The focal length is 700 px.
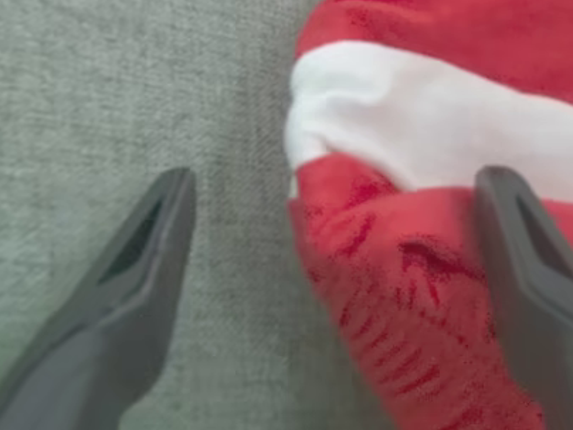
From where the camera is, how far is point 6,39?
11.1cm

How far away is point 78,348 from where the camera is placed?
0.078m

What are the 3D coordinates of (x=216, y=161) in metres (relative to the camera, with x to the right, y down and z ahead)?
(-0.012, -0.009, 0.120)

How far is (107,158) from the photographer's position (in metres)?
0.112

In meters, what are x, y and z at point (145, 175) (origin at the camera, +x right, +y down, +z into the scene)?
(-0.023, -0.006, 0.113)

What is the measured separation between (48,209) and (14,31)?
0.031 metres

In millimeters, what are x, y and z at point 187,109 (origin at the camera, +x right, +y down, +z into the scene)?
(-17, -18, 122)

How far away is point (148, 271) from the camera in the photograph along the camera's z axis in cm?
8.8

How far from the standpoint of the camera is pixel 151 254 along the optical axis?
0.090m

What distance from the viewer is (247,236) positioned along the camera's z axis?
118 mm

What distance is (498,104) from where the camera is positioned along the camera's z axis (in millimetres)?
118

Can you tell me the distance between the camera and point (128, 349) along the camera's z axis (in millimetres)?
83

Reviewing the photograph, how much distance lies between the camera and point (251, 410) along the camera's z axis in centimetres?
10.8
